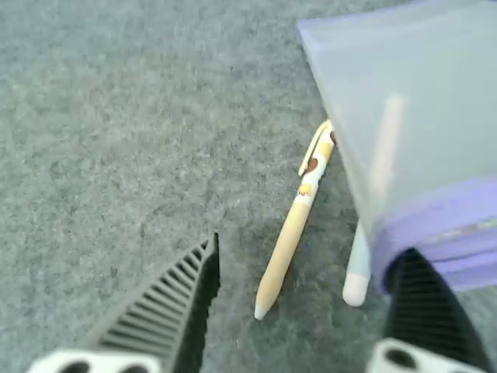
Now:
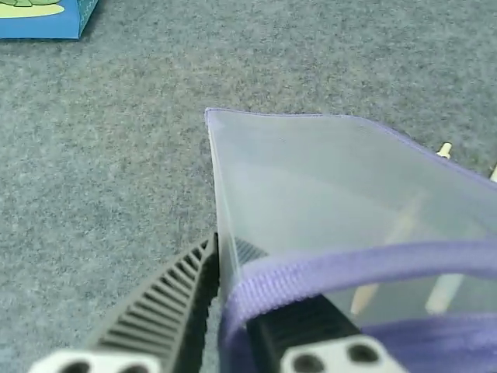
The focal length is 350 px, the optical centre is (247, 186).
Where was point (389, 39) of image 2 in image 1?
[250, 21]
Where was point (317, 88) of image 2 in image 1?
[183, 82]
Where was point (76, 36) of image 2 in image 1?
out of view
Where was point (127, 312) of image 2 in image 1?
on the gripper
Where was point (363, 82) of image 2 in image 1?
[231, 68]
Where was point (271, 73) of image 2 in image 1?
[129, 75]
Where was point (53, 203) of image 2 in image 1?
out of view
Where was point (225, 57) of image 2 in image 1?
[73, 68]
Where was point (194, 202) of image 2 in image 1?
[49, 241]
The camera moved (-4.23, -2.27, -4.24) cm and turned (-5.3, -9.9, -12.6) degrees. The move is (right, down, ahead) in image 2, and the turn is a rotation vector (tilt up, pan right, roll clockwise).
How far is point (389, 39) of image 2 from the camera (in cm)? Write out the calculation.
Same point in image 1: (250, 21)
Lens distortion: small
Without the rotation = (250, 21) rotated by (5.3, 9.9, 12.6) degrees = (355, -13)
Shift in y = -13 − 39 = -52 px
Pixels from centre = -13 − 186 = -199 px
Depth = (focal length × move down − pixels from centre × move ahead) / shift = (350 × (-2.27) − (-199) × (-4.24)) / (-52) = (-794.5 − 843.76) / (-52) = -1638.26 / (-52) = 31.5 cm
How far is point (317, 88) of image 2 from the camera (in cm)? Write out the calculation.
Same point in image 1: (183, 82)
Lens distortion: small
Without the rotation = (183, 82) rotated by (5.3, 9.9, 12.6) degrees = (271, 42)
Shift in x = 271 − 317 = -46 px
Pixels from centre = 271 − 247 = 24 px
Depth = (focal length × move right − pixels from centre × move ahead) / shift = (350 × (-4.23) − 24 × (-4.24)) / (-46) = (-1480.5 − (-101.76)) / (-46) = -1378.74 / (-46) = 30.0 cm
